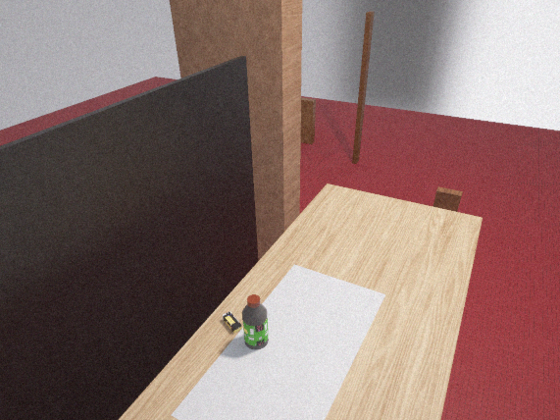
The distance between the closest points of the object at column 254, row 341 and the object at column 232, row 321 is 24 mm.
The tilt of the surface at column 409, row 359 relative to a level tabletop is 0°.
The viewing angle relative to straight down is 59°.
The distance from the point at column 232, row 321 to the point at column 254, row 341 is 97 mm.
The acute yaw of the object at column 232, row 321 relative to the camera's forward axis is 35°.
